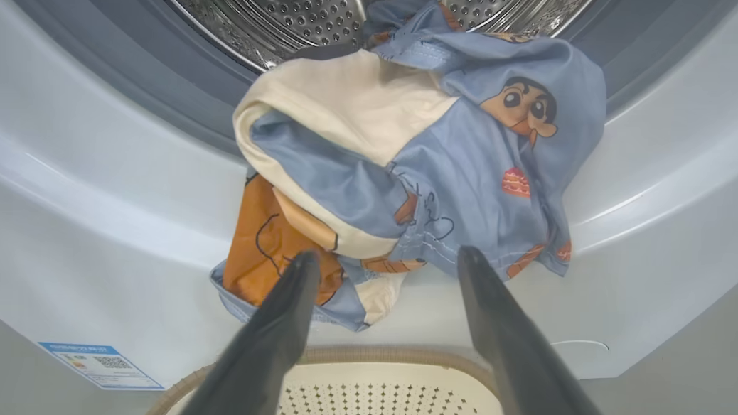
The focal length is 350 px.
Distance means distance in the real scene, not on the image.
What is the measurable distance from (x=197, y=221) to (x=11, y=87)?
104 mm

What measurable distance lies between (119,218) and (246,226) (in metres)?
0.079

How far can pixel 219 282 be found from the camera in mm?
210

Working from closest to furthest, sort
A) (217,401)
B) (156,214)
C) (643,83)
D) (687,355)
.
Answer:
(217,401), (643,83), (156,214), (687,355)

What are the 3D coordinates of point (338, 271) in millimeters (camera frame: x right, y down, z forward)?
(-18, 38, 209)

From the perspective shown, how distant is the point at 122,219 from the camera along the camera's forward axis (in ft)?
0.672

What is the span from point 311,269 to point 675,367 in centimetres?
54.2

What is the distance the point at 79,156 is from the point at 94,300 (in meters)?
0.116

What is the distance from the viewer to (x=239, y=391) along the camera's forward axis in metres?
0.065

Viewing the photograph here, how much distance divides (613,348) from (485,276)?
0.344 m

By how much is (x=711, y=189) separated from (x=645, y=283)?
0.306 ft

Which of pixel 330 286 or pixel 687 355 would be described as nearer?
pixel 330 286

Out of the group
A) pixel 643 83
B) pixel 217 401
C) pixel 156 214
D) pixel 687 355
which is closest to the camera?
pixel 217 401

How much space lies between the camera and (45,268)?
220 millimetres

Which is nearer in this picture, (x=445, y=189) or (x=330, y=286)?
(x=445, y=189)

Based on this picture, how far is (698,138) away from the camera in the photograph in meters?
0.168

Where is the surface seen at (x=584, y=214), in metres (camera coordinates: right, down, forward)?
(0.133, 0.004, 0.205)

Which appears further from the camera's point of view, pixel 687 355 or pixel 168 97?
pixel 687 355

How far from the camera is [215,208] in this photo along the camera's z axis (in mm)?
211

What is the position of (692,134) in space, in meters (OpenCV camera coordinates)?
(0.173, -0.039, 0.168)

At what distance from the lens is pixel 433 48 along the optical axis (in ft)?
0.531

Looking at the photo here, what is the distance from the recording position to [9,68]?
150 millimetres

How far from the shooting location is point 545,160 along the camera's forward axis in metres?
0.156
